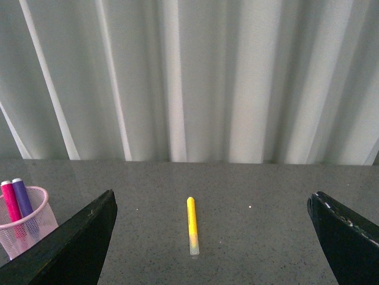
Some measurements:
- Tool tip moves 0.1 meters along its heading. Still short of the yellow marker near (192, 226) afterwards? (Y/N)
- Y
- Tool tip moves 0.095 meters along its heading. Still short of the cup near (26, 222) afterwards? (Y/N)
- Y
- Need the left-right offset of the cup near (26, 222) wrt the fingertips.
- About 24.4 centimeters left.
